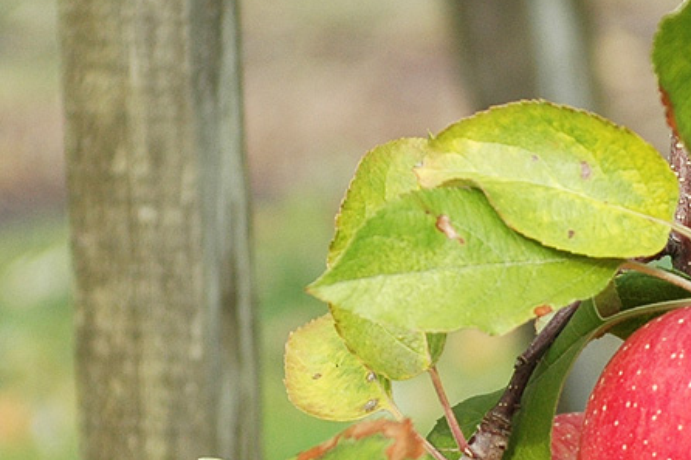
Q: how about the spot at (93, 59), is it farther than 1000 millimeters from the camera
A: No
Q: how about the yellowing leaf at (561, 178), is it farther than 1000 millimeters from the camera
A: No
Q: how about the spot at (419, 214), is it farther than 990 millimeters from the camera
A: No
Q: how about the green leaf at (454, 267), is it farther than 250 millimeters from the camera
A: Yes
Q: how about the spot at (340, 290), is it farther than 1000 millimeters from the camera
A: No
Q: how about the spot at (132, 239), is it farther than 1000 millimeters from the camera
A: No
